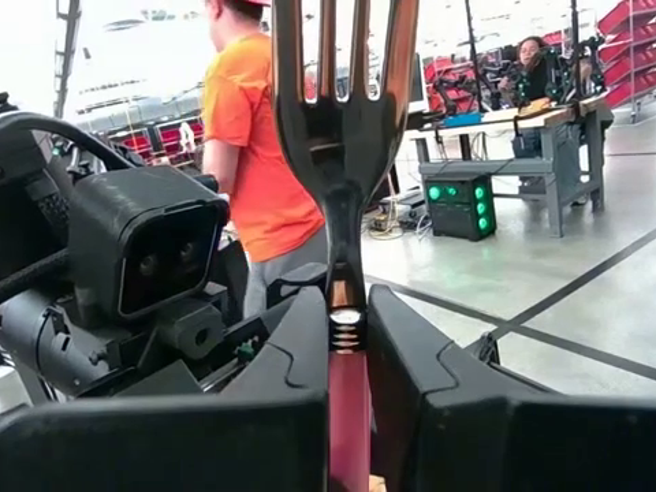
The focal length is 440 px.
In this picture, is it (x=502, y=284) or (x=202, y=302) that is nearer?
(x=202, y=302)

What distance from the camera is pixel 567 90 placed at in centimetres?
327.6

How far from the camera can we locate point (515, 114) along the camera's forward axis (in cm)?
322.0

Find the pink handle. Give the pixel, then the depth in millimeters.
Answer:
(349, 417), 97 millimeters

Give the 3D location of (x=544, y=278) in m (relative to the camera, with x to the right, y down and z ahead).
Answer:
(1.261, 0.187, 2.661)

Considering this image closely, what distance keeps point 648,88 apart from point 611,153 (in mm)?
928

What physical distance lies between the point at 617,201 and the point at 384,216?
188.3cm

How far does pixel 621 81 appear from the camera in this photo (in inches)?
190.85

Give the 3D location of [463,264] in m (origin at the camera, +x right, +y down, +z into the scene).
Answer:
(0.934, 0.127, 3.125)

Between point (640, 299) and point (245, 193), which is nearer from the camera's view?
point (245, 193)

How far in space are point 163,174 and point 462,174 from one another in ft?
11.659

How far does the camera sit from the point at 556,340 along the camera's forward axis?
81.51 inches

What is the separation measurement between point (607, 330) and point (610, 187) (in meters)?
2.265

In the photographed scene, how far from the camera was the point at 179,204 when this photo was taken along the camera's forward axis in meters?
0.162

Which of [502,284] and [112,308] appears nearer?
[112,308]

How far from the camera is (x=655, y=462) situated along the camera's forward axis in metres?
0.038

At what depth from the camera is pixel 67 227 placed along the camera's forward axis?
0.186 m

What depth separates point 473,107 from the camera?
11.569 ft
